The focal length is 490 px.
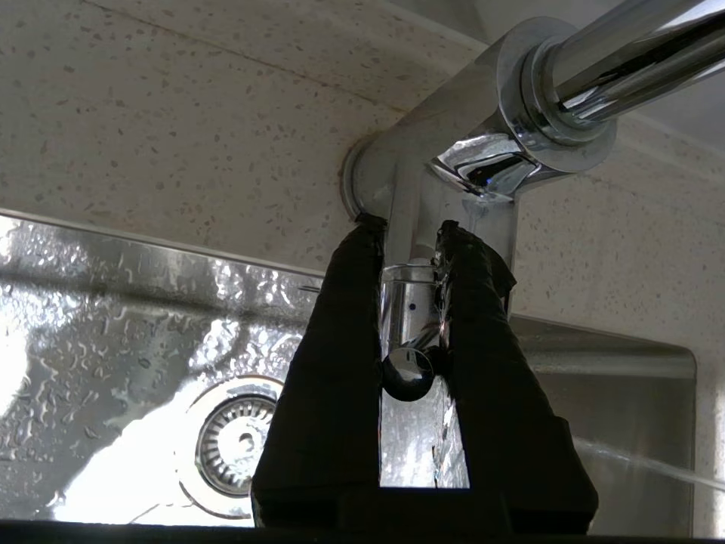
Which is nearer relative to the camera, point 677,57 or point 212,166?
point 677,57

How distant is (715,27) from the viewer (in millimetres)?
96

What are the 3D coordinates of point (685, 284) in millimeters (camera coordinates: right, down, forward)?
(190, 7, 292)

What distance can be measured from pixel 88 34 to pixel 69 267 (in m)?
0.217

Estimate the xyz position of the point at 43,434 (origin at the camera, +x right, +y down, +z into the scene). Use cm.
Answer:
(-22.6, 11.6, 34.3)

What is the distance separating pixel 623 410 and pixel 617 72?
0.292 meters

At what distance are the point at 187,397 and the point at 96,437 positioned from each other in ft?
0.225

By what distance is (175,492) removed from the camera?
1.253 feet

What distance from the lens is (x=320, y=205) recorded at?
22.4 centimetres

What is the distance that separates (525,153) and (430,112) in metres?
0.040

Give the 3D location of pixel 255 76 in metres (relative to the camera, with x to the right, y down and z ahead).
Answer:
(-0.045, -0.083, 0.210)

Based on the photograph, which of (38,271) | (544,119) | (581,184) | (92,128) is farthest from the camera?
(38,271)

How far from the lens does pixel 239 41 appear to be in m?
0.198

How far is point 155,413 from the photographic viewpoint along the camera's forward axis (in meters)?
0.376

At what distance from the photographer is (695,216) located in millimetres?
294

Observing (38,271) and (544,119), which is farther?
(38,271)

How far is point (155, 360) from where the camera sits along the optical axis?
1.236 ft

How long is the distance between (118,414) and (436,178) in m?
0.322

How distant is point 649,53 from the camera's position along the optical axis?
0.105 meters

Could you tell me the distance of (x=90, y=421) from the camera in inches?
14.05

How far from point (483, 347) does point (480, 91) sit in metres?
0.076

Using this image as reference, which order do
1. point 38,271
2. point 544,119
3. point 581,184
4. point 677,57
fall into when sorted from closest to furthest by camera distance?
point 677,57
point 544,119
point 581,184
point 38,271

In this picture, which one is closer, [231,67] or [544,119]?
[544,119]
